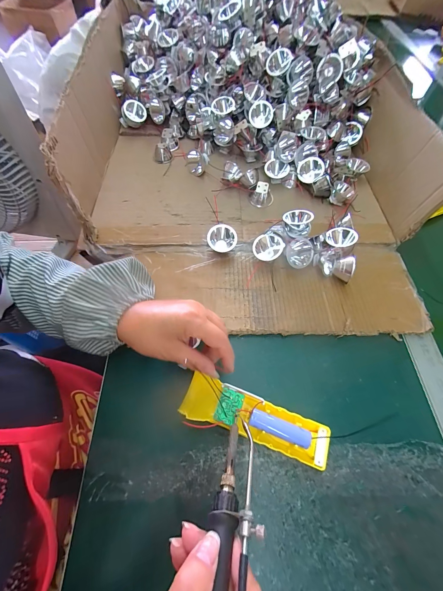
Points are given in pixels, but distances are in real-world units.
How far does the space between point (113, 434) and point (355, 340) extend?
321mm

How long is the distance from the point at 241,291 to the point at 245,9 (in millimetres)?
511

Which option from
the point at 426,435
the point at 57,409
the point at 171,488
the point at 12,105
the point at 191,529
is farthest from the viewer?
the point at 12,105

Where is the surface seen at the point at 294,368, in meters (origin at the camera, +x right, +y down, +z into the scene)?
(0.094, 0.093, 0.326)

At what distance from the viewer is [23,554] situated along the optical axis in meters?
0.181

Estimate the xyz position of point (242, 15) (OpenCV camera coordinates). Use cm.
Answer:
(3.8, -49.9, 45.2)

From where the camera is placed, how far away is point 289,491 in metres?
0.260

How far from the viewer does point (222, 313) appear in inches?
13.74

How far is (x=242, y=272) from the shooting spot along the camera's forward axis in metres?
0.382

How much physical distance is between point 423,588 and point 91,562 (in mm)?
297

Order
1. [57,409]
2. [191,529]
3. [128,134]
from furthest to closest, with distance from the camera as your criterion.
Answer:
[128,134]
[57,409]
[191,529]

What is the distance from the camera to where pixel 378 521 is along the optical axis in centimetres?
25.0

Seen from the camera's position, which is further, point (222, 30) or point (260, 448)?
point (222, 30)

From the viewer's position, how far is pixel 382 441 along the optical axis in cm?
28.4

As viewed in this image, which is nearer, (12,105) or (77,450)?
(77,450)

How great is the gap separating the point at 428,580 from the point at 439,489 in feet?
0.251

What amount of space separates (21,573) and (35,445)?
8.2 cm

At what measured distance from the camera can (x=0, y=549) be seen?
0.559 feet

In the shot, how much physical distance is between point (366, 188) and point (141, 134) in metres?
0.476

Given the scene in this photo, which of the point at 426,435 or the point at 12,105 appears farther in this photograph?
the point at 12,105

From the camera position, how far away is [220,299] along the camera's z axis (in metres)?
0.362

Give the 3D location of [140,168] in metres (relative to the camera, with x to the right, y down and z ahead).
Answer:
(-0.155, -0.244, 0.486)

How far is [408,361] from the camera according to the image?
328 mm
